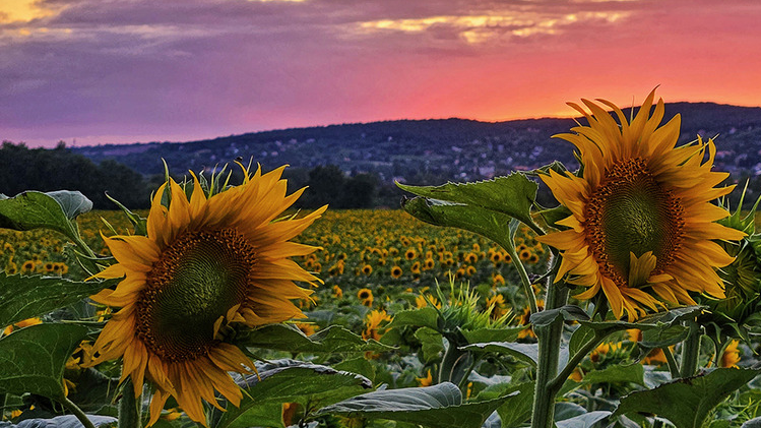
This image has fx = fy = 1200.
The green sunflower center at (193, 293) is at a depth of 105.8 cm.
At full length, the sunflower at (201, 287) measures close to 23.9 cm.
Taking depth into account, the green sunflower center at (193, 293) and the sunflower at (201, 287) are 0.8 cm apart.
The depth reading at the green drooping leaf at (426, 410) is 102.1 cm.
